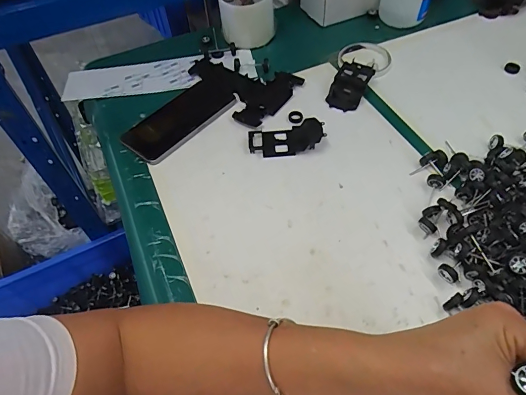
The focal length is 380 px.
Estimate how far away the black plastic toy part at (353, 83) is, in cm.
55.6
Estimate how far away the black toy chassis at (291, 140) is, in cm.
50.0
